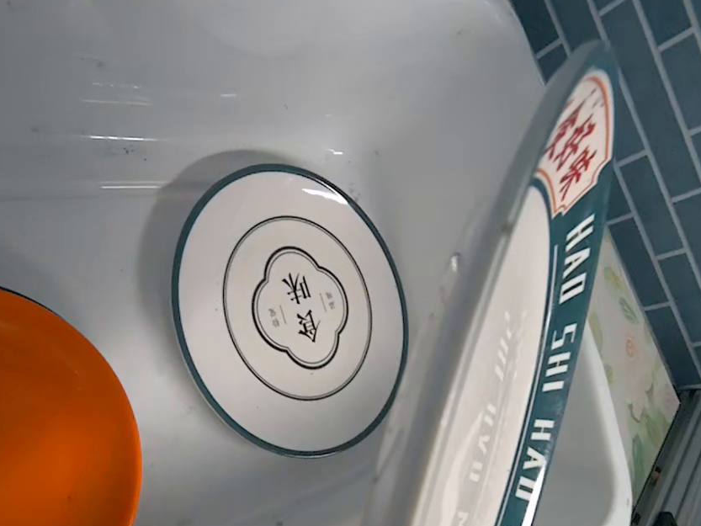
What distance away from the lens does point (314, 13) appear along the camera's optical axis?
0.31m

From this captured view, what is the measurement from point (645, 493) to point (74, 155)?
2.217 ft

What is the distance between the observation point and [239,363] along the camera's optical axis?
34.8 centimetres

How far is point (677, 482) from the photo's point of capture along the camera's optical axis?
67.1cm

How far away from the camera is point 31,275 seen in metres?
0.29

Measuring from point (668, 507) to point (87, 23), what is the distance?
28.45 inches

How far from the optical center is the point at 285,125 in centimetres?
39.2

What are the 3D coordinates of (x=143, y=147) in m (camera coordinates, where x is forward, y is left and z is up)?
(0.342, 0.122, 0.059)

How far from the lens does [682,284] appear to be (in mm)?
754

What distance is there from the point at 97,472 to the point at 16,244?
11.8 cm

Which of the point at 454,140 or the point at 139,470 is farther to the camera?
the point at 454,140

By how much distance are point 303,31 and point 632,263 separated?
630 mm

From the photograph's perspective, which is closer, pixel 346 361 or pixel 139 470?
pixel 139 470

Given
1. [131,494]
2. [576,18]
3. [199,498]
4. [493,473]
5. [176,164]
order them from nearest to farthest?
[493,473]
[131,494]
[199,498]
[176,164]
[576,18]

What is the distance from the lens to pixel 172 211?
0.35 meters

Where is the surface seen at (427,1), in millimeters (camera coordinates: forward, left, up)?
(329, -40, 125)

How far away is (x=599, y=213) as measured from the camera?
16.5 centimetres

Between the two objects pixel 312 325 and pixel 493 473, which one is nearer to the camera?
pixel 493 473

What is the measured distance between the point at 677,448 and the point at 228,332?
62.3 cm

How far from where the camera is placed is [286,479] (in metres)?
0.35

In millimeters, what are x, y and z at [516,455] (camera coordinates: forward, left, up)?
(173, -52, -58)

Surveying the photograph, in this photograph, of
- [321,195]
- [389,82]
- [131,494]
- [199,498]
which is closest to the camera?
[131,494]

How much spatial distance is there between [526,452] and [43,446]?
0.21 meters
